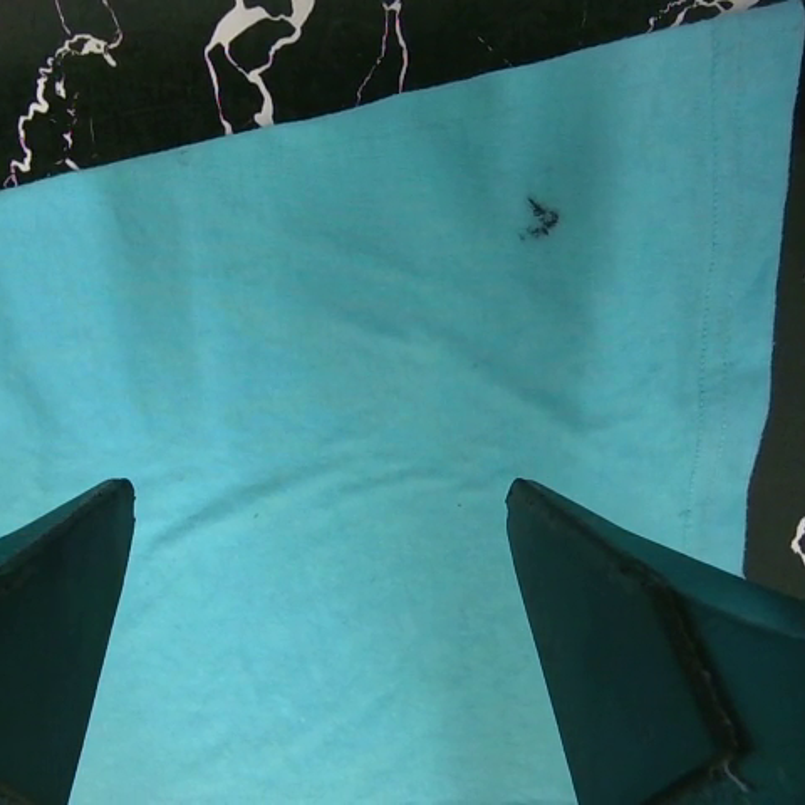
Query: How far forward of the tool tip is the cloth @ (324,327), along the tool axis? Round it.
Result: around 7cm
